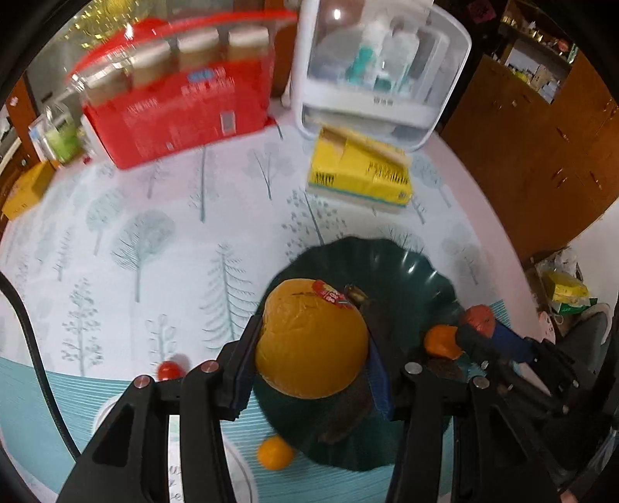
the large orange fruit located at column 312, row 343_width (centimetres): 4.5
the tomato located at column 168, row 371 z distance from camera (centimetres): 17.0
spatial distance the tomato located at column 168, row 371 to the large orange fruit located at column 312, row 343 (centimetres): 16.5
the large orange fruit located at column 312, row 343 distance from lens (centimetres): 8.6
